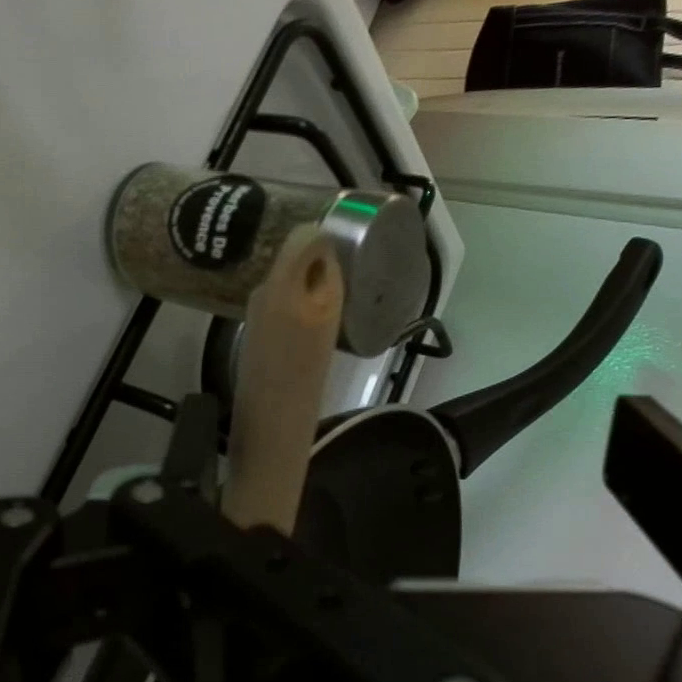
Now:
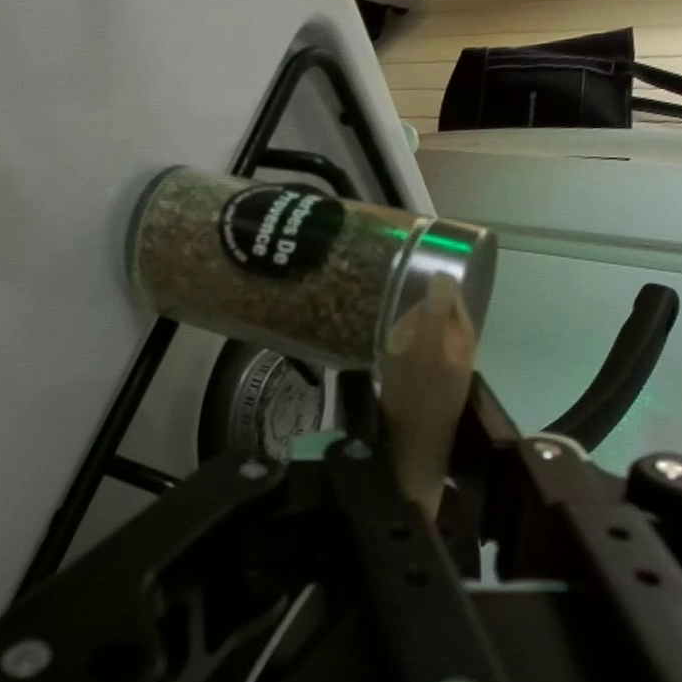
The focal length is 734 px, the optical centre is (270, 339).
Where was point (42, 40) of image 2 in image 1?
[52, 25]
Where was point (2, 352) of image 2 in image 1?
[24, 289]
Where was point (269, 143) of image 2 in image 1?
[259, 109]
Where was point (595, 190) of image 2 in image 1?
[598, 149]
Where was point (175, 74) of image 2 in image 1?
[170, 50]
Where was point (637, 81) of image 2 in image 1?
[668, 37]
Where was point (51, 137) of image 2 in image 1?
[61, 107]
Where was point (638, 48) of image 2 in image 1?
[670, 3]
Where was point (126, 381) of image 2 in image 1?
[132, 318]
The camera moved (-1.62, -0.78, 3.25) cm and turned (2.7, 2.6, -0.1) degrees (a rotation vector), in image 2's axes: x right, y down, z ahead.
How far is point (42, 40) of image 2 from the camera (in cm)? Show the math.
Same point in image 1: (52, 25)
Lens distortion: small
Without the rotation = (52, 25) rotated by (-2.7, -2.6, 0.1) degrees = (20, 61)
Disparity in x = 20 - 42 = -22 px
Pixels from centre = 20 - 270 = -250 px
Depth = (focal length * move right - pixels from centre * move ahead) / disparity = (734 * (-1.62) - (-250) * 3.25) / (-22) = (-1189.08 - (-812.5)) / (-22) = -376.58 / (-22) = 17.1 cm
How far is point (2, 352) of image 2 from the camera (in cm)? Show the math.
Same point in image 1: (24, 289)
Lens distortion: small
Without the rotation = (24, 289) rotated by (-2.7, -2.6, 0.1) degrees = (-13, 323)
Disparity in y = 323 - 352 = -29 px
Pixels from centre = 323 - 339 = -16 px
Depth = (focal length * move down - pixels from centre * move ahead) / disparity = (734 * (-0.78) - (-16) * 3.25) / (-29) = (-572.52 - (-52)) / (-29) = -520.52 / (-29) = 17.9 cm
